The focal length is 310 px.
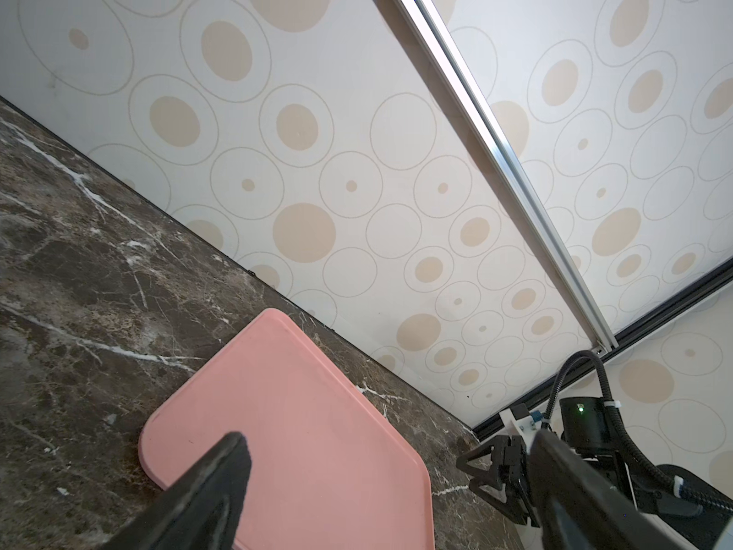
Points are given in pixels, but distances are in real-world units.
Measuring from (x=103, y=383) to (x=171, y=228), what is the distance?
23.0cm

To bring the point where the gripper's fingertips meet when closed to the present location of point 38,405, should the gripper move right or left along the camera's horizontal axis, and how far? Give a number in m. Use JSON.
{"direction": "left", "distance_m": 0.233}

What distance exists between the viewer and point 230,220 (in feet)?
1.66

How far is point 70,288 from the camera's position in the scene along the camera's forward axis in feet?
0.97

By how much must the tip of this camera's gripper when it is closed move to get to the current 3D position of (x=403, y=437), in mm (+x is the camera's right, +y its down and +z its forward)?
(64, 227, 464)

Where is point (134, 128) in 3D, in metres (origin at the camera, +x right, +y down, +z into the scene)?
(-0.304, -0.181, 0.427)

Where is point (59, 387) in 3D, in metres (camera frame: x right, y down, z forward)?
(-0.227, 0.078, 0.244)

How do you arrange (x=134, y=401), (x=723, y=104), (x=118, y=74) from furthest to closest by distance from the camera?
(x=723, y=104) → (x=118, y=74) → (x=134, y=401)

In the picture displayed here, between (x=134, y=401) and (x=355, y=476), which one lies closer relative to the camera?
(x=134, y=401)

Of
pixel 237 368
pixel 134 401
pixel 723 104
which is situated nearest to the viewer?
pixel 134 401

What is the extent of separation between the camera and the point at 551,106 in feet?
1.54

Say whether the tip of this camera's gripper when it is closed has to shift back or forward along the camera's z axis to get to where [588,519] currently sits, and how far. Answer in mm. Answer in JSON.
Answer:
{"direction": "back", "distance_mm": 30}

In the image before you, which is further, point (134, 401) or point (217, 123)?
point (217, 123)

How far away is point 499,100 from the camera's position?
1.502 feet

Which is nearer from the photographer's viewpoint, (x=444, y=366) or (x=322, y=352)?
(x=322, y=352)

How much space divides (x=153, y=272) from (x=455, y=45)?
1.549 feet

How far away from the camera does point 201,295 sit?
406 mm

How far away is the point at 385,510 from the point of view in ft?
1.34

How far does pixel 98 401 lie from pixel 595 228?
0.78 meters

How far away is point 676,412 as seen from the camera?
0.64 m

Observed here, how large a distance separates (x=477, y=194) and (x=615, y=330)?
577 millimetres

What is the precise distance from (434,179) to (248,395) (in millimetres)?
407

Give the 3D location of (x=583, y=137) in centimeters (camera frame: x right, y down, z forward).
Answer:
(37.1, -21.9, 49.9)

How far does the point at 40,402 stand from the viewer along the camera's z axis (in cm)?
23.2

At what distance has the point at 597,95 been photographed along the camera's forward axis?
0.47 metres

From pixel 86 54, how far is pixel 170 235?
21.0cm

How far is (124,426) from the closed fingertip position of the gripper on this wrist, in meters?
0.27
